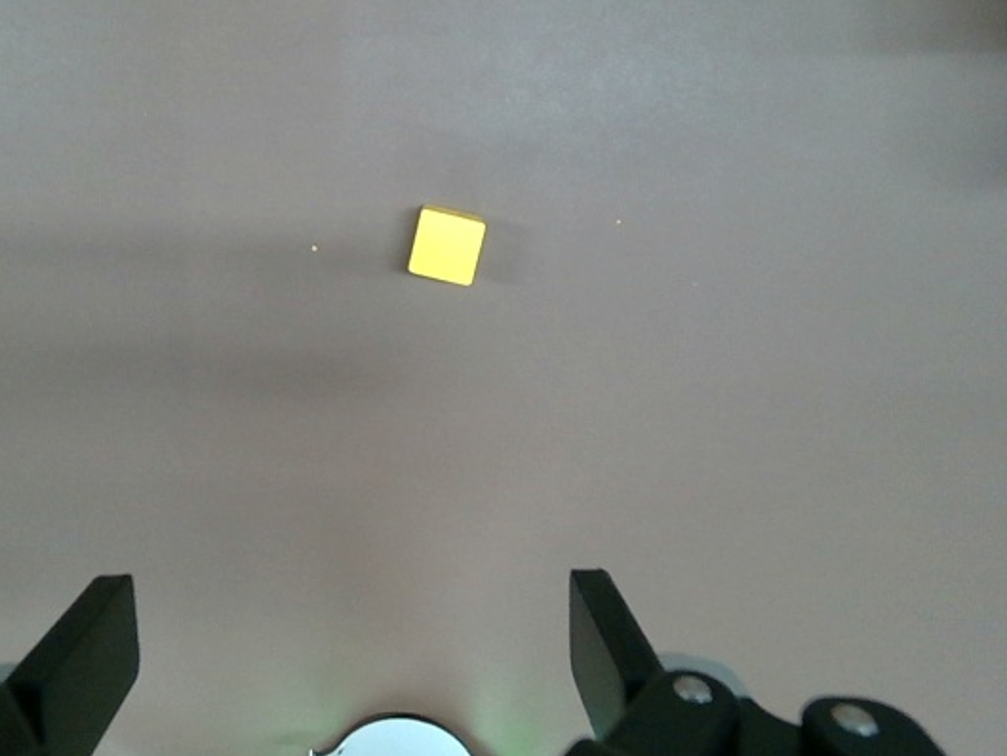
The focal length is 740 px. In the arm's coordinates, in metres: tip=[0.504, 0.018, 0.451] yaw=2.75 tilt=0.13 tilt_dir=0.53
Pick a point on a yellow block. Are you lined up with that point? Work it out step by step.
Yellow block: pixel (446, 248)
Spot straight below the gripper: (425, 279)
Gap right in the image ~ 0.015 m
Gap up in the image ~ 0.024 m
Image right, in the arm's axes = (cos(yaw), sin(yaw)) = (cos(2.75), sin(2.75)) = (-0.924, 0.382)
Image up, in the arm's axes = (-sin(yaw), cos(yaw)) = (-0.382, -0.924)
Move = gap right * image right + gap up * image up = 0.015 * (-0.924, 0.382) + 0.024 * (-0.382, -0.924) = (-0.023, -0.016) m
New position = tip + move = (0.504, 0.018) + (-0.023, -0.016) = (0.481, 0.002) m
Distance to move = sqrt((-0.023)**2 + (-0.016)**2) = 0.028 m
Lined up (within 0.02 m)? 0.028 >= 0.02, so no
